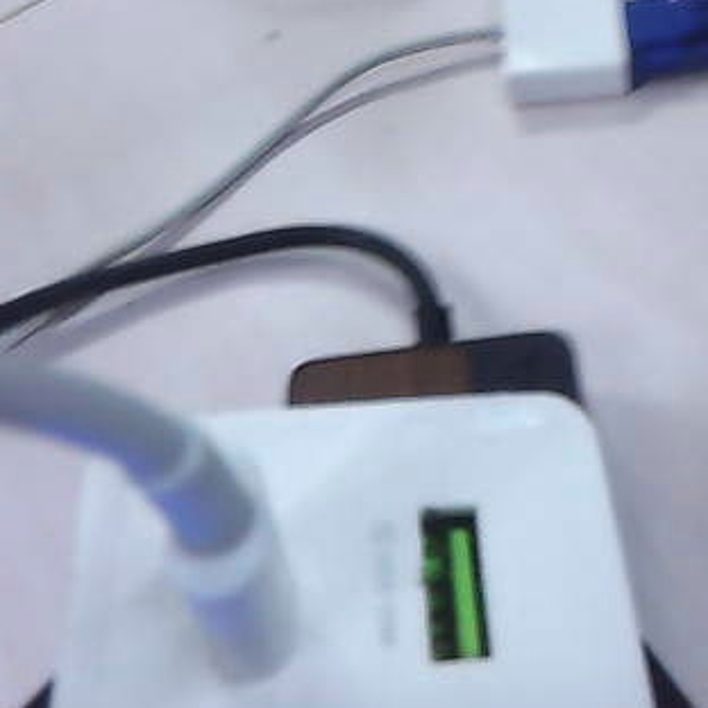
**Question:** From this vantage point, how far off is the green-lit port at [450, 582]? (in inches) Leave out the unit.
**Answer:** 3

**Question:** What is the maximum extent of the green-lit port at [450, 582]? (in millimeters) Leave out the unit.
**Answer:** 11

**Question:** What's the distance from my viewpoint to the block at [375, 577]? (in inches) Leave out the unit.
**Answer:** 3

